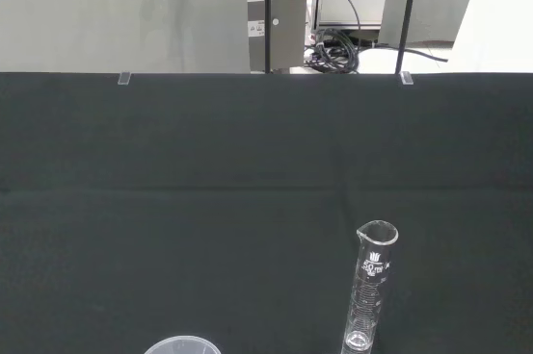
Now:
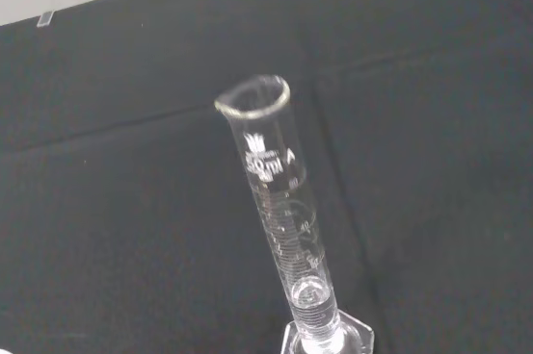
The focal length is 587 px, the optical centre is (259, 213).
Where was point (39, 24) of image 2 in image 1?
[119, 82]
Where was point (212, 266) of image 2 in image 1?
[271, 309]
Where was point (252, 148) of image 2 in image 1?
[371, 258]
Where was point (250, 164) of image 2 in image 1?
[365, 265]
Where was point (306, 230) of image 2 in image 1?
[378, 305]
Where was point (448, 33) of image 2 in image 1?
[439, 178]
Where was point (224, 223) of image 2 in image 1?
[278, 280]
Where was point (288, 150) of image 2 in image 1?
[387, 263]
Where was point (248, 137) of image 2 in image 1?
[372, 253]
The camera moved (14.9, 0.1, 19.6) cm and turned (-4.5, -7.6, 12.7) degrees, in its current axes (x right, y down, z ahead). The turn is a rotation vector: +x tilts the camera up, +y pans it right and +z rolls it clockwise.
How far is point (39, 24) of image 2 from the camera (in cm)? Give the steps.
In image 1: (119, 82)
Lens distortion: small
Corrected for the turn = (119, 82) rotated by (4.5, 7.6, -12.7) degrees = (167, 63)
Disparity in x = 167 - 39 = 128 px
Pixels from centre = 167 - 259 = -92 px
Depth = (focal length * move right - pixels from centre * move ahead) / disparity = (587 * 14.9 - (-92) * 19.6) / 128 = (8746.3 - (-1803.2)) / 128 = 10549.5 / 128 = 82.4 cm
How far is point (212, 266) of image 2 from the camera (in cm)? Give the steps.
In image 1: (271, 309)
Lens distortion: small
Corrected for the turn = (271, 309) rotated by (4.5, 7.6, -12.7) degrees = (364, 250)
Disparity in x = 364 - 212 = 152 px
Pixels from centre = 364 - 259 = 105 px
Depth = (focal length * move right - pixels from centre * move ahead) / disparity = (587 * 14.9 - 105 * 19.6) / 152 = (8746.3 - 2058) / 152 = 6688.3 / 152 = 44.0 cm
